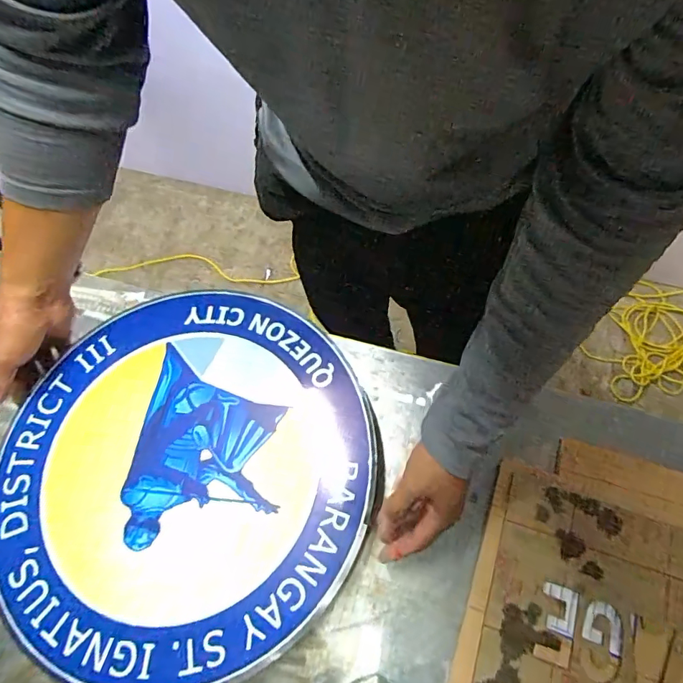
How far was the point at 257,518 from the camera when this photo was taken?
479 mm

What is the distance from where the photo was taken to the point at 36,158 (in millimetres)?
394

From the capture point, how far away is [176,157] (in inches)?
24.56

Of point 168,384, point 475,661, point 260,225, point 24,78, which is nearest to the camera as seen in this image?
point 24,78

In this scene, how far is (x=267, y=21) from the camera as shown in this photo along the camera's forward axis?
0.869ft

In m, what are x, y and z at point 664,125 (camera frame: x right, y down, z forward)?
(0.184, -0.123, 0.241)

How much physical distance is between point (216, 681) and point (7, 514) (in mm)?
266

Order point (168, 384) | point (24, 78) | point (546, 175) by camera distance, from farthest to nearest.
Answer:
point (168, 384)
point (24, 78)
point (546, 175)

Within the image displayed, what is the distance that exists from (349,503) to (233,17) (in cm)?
41.7

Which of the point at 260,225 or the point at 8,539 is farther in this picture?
the point at 260,225

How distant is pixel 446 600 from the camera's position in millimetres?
482

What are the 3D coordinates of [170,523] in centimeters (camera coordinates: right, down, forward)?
(-16.8, 17.9, 48.5)

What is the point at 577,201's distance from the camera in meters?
0.31

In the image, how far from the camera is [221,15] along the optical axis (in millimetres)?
268

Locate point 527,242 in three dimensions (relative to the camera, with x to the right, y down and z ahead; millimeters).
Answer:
(148, -78, 349)

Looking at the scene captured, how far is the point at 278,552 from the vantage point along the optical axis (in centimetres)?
46.6

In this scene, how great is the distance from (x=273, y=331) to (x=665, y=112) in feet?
1.38

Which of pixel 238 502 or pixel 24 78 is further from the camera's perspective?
pixel 238 502

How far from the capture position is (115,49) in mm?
333

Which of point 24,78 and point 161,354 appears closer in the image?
point 24,78

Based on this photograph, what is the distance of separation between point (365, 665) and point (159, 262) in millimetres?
1401

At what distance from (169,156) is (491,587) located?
25.37 inches

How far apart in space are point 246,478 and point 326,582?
12.6cm
